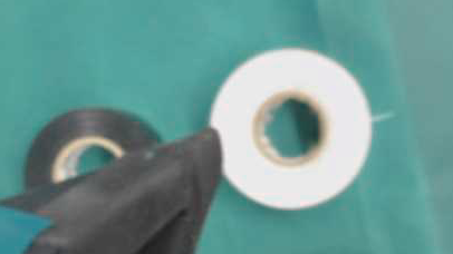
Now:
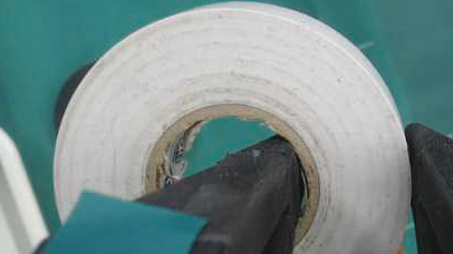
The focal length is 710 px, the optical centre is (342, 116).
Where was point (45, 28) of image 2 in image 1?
[24, 66]
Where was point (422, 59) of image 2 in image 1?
[445, 137]
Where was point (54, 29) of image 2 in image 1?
[34, 68]
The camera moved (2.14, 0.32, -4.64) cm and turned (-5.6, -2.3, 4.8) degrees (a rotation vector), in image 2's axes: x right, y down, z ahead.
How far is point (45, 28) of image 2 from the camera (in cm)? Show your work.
In image 1: (24, 66)
Lens distortion: small
With the camera's turn undone = (24, 66) rotated by (5.6, 2.3, -4.8) degrees = (49, 23)
Disparity in y = 23 - 28 = -5 px, too small to triangulate
Estimated depth ~ 41.7 cm
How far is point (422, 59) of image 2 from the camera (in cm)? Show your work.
In image 1: (445, 137)
Lens distortion: small
With the camera's turn undone = (445, 137) rotated by (5.6, 2.3, -4.8) degrees = (473, 58)
Disparity in x = 473 - 422 = 51 px
Pixels from centre = 473 - 342 = 131 px
Depth = (focal length * move right - pixels from centre * move ahead) / disparity = (710 * 2.14 - 131 * (-4.64)) / 51 = (1519.4 - (-607.84)) / 51 = 2127.24 / 51 = 41.7 cm
